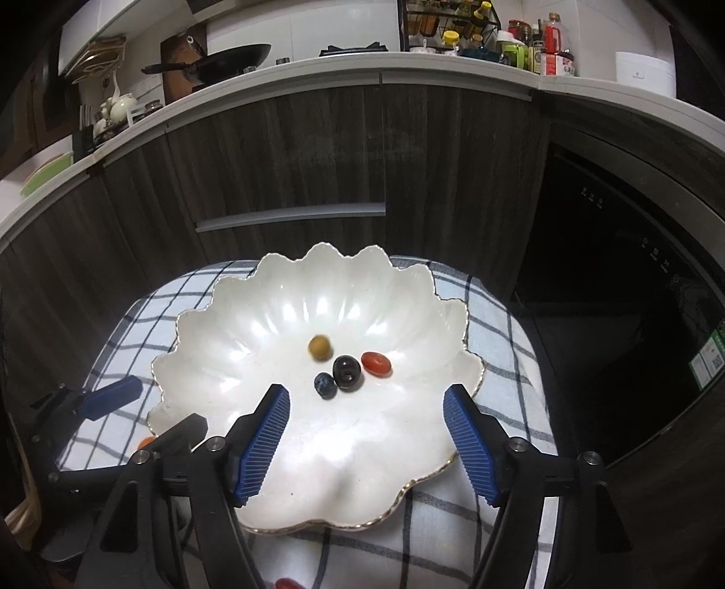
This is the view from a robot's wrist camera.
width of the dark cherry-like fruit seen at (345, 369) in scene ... 25 millimeters
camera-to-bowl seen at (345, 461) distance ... 199 millimeters
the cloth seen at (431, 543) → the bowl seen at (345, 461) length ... 95 millimeters
